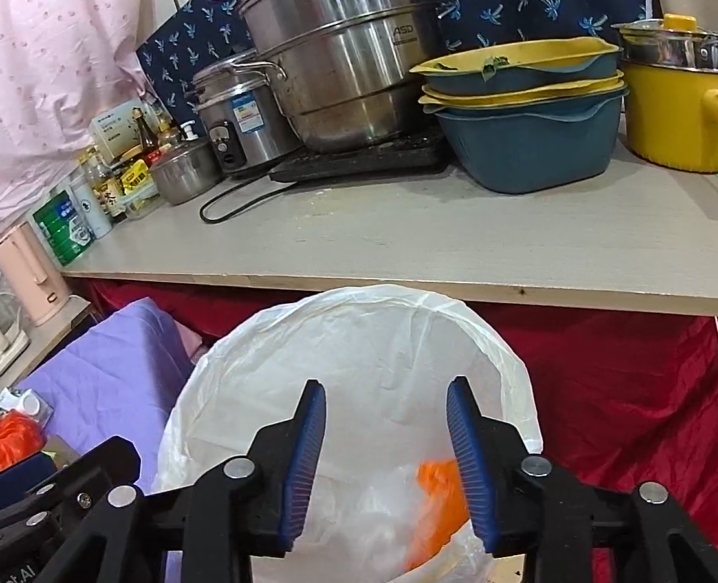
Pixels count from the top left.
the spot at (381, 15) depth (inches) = 16
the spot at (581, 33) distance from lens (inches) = 19
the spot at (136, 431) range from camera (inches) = 13
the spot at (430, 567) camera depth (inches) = 6
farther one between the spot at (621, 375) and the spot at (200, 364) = spot at (621, 375)
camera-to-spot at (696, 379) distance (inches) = 14
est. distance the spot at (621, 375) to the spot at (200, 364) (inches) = 17
